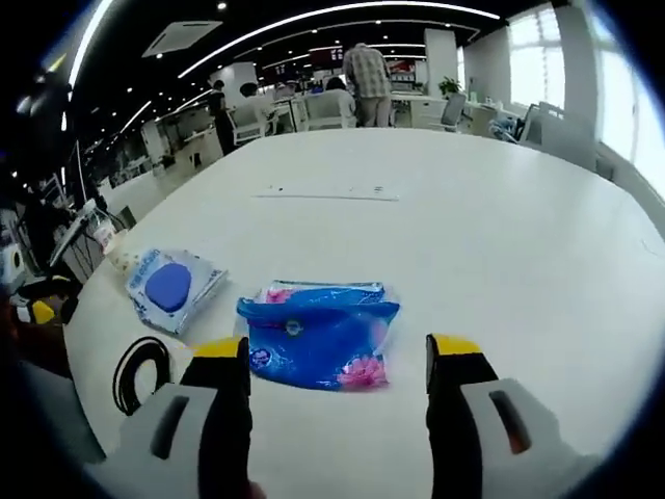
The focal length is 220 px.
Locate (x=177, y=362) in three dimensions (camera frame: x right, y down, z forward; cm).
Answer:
(-16.8, 12.4, 16.4)

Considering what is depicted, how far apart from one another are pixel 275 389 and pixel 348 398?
2.35 inches

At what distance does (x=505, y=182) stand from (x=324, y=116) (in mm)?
2279

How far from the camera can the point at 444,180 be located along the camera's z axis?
1.254 feet

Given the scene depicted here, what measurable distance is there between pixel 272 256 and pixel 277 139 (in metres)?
0.757

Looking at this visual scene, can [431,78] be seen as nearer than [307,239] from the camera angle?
No

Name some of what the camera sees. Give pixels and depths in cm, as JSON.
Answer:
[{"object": "table", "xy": [468, 208], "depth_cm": 30.2}, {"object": "wipes pack", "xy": [169, 287], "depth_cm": 23.3}, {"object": "blue packet", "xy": [320, 335], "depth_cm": 15.9}]

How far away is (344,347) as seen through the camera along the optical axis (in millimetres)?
152

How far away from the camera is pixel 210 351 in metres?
0.080

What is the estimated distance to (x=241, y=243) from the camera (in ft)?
1.004

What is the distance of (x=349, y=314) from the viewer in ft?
0.519

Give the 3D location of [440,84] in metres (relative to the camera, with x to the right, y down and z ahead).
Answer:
(1.481, -2.294, 2.249)

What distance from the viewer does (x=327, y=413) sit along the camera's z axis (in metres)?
0.130

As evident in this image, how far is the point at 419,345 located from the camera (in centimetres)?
16.3

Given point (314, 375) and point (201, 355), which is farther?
point (314, 375)

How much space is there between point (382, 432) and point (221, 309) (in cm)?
20.3

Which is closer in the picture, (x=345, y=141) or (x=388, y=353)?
(x=388, y=353)

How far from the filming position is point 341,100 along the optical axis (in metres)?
1.908
